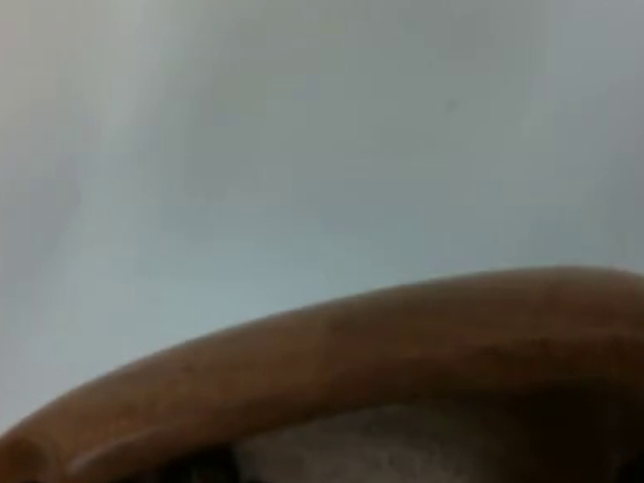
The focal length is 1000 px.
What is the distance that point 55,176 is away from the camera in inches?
11.53

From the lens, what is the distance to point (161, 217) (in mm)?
294

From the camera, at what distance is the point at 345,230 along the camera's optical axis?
0.967 ft

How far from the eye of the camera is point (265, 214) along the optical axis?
294 millimetres

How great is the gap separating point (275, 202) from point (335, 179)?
19 millimetres

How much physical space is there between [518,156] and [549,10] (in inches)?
1.72

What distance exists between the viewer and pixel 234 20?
29.3 cm

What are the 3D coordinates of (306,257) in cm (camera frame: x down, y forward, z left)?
(0.5, 29.5, 0.5)

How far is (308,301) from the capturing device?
0.968 ft

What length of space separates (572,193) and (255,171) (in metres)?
0.09

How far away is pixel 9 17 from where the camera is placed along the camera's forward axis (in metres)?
0.29

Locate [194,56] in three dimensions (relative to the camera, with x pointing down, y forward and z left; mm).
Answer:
(-54, 293, 37)

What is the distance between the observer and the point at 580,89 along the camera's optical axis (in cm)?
29.5

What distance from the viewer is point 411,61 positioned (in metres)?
0.29

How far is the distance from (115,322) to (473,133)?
0.12m

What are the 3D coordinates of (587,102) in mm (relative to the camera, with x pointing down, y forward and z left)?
(-41, 295, -78)

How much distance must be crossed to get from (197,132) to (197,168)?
0.035ft

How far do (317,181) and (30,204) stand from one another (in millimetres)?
83
